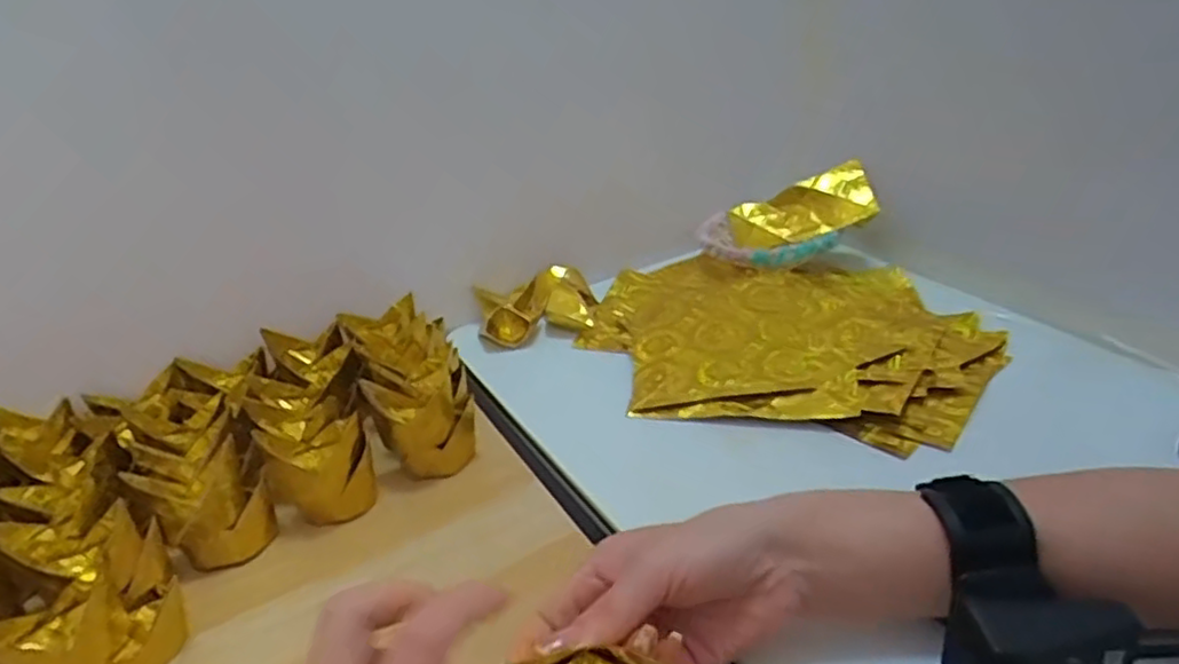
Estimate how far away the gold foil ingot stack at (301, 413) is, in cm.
51.2
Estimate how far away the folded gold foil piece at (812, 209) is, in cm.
68.0
